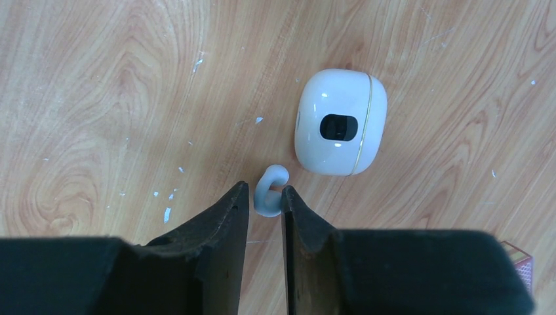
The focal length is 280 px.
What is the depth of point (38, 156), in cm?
12.7
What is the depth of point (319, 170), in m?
0.143
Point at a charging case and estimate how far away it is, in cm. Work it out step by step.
Location: (342, 103)
Edges: (331, 175), (350, 70)
Size in the image = √((350 − 331)² + (175 − 70)²) = 107 px
True size ≈ 5.2 cm
Distance = focal length × true size / size in the image = 280 × 5.2 / 107 = 13.6 cm
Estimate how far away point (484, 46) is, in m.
0.167
